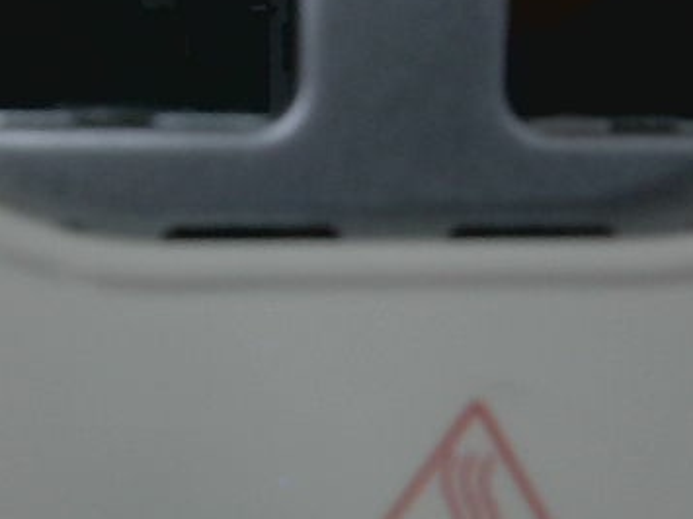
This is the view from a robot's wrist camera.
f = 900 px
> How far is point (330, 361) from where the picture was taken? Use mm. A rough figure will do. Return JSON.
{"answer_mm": 67}
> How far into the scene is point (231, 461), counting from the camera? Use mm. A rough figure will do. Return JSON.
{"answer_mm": 65}
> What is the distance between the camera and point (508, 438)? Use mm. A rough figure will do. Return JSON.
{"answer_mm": 67}
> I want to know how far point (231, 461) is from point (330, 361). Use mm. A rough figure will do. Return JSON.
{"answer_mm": 10}
